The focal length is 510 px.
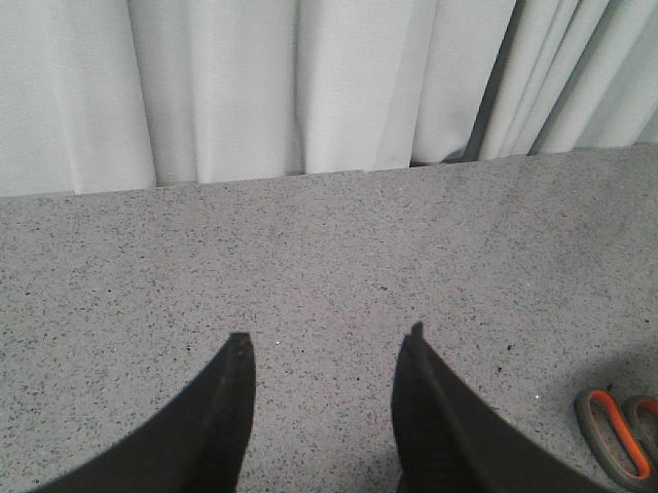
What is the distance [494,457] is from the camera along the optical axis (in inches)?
2.72

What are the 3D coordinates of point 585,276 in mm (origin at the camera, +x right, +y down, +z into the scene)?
(246, 49, 491)

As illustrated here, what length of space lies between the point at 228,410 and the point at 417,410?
0.035 meters

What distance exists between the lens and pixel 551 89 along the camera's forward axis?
61.4cm

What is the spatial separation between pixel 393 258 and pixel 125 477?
415 millimetres

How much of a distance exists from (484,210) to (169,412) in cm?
50.5

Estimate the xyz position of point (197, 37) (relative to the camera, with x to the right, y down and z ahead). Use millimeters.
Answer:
(-103, -147, 399)

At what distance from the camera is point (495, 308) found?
0.443 metres

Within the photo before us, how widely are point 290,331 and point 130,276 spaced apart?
0.134 m

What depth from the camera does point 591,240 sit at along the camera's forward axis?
534 mm

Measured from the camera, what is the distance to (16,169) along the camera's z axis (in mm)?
438

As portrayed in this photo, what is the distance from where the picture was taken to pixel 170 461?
0.065 m

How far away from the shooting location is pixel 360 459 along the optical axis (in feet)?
1.077

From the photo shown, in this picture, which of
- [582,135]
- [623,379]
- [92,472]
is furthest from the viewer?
[582,135]

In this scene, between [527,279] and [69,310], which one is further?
[527,279]

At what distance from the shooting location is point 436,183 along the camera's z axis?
0.563 meters

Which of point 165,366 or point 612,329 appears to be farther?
point 612,329

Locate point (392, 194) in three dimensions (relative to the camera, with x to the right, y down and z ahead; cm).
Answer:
(6.6, -3.3, 53.6)

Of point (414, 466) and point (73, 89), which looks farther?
point (73, 89)

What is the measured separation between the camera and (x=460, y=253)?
48.7cm

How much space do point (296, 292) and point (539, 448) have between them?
0.351m

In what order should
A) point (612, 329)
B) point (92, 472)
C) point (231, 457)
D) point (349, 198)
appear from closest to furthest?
point (92, 472) < point (231, 457) < point (612, 329) < point (349, 198)

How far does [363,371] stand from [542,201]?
0.319m
